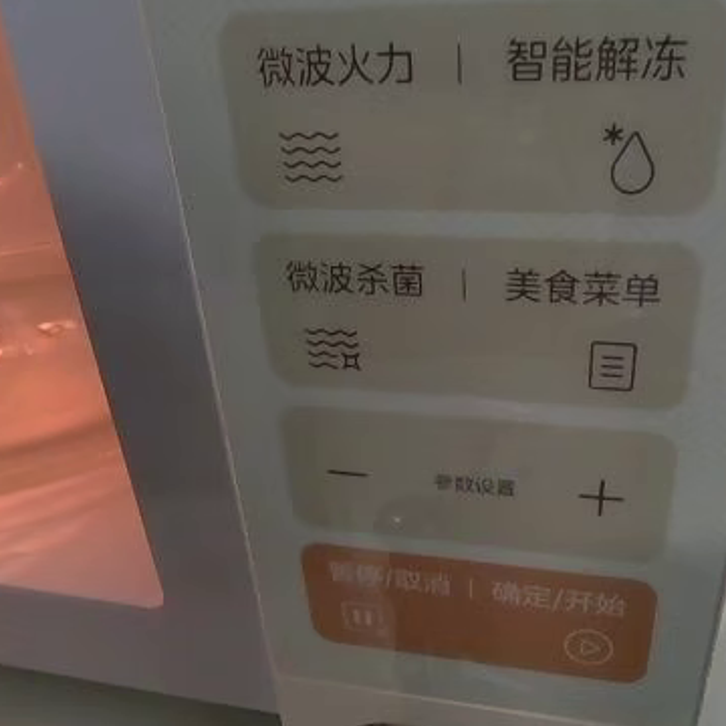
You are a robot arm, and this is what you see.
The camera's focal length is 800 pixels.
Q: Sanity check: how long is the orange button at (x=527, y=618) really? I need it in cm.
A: I make the orange button at (x=527, y=618) about 5.9 cm.
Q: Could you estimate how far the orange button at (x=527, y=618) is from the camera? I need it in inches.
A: The orange button at (x=527, y=618) sits about 5.2 in away.
